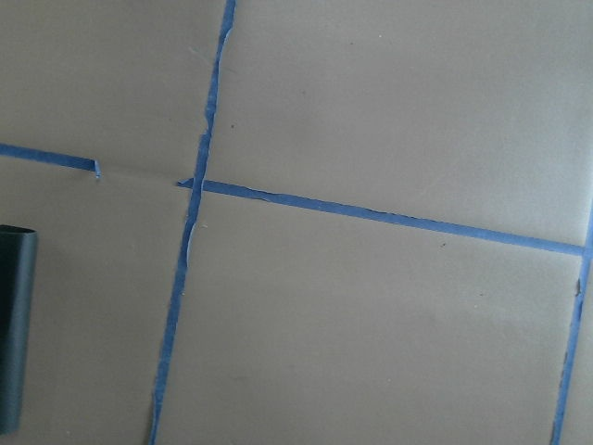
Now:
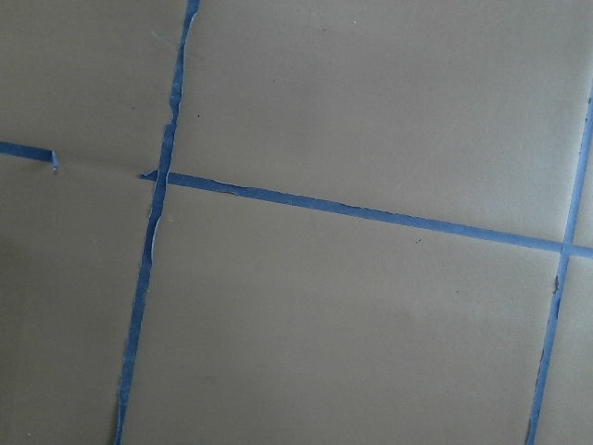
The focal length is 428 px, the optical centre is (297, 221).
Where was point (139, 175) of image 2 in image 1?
[176, 183]
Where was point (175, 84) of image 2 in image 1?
[210, 97]
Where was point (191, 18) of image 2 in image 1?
[226, 34]
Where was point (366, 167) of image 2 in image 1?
[391, 174]
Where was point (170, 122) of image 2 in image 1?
[205, 133]
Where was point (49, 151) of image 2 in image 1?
[92, 161]
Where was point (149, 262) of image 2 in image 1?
[185, 266]
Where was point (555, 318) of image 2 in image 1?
[578, 321]
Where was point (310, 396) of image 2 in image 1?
[339, 396]
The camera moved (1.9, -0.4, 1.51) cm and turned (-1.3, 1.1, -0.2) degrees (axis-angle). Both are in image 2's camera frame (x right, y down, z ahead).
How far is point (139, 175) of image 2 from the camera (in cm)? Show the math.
Match in image 1: (176, 183)
Lens distortion: small
Without the rotation = (176, 183) rotated by (1.3, -1.1, 0.2) degrees = (167, 173)
Shift in x = 167 - 139 = 28 px
Pixels from centre = 167 - 297 = -130 px
Depth = (focal length * move right - pixels from centre * move ahead) / shift = (428 * 1.9 - (-130) * 1.51) / 28 = (813.2 - (-196.3)) / 28 = 1009.5 / 28 = 36.1 cm
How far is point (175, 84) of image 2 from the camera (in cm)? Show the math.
Match in image 1: (210, 97)
Lens distortion: small
Without the rotation = (210, 97) rotated by (1.3, -1.1, 0.2) degrees = (201, 86)
Shift in x = 201 - 175 = 26 px
Pixels from centre = 201 - 297 = -96 px
Depth = (focal length * move right - pixels from centre * move ahead) / shift = (428 * 1.9 - (-96) * 1.51) / 26 = (813.2 - (-144.96)) / 26 = 958.16 / 26 = 36.9 cm
